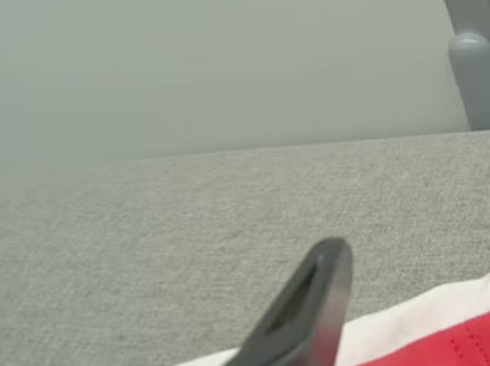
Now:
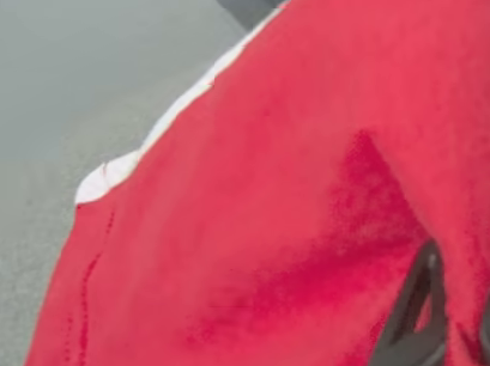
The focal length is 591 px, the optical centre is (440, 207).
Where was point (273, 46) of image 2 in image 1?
moved
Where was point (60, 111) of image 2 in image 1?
[222, 124]
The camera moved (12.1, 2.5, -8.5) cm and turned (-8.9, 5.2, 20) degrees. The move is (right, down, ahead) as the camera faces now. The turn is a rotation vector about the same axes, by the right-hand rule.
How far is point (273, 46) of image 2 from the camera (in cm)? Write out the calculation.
Same point in image 1: it moved, so can't triangulate
Estimated depth ≈ 13.9 cm
